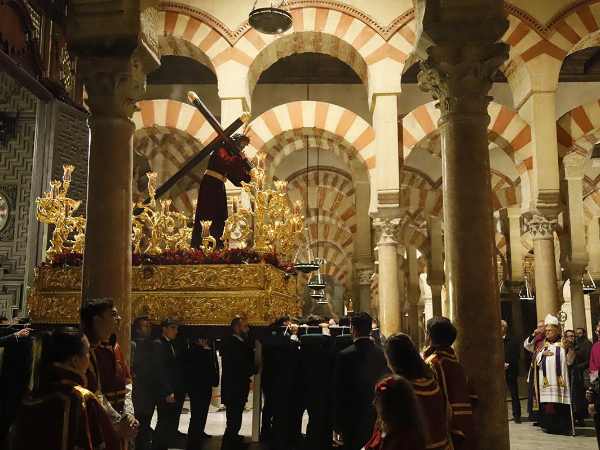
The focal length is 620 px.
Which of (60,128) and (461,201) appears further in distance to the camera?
(60,128)

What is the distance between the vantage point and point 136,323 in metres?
5.11

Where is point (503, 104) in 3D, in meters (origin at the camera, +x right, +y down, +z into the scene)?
(4.41, -2.62, 13.40)

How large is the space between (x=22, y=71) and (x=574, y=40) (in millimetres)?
7959

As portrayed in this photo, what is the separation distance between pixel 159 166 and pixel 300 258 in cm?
858

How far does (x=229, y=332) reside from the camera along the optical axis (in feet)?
17.7

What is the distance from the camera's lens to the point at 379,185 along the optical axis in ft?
30.1

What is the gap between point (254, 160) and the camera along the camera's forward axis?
941 cm

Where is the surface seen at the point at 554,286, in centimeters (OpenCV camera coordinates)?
(395, 95, 961)

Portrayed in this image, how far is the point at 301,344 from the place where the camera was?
4961mm

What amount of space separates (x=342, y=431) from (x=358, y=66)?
7613 millimetres

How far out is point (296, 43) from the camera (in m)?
10.1

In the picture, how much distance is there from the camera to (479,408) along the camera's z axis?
3.98 m

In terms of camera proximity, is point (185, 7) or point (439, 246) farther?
point (439, 246)

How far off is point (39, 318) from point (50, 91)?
3.90 metres

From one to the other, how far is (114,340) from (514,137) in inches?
330

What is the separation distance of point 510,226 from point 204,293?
1133 centimetres

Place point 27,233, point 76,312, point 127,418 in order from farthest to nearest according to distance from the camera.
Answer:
point 27,233, point 76,312, point 127,418

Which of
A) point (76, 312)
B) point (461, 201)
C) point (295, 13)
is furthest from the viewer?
point (295, 13)

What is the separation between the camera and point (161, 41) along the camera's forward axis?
32.4 feet

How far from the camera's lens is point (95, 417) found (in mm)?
2145

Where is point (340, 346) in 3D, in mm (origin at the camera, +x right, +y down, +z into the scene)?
(325, 968, 4914)

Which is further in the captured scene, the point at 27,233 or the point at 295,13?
the point at 295,13
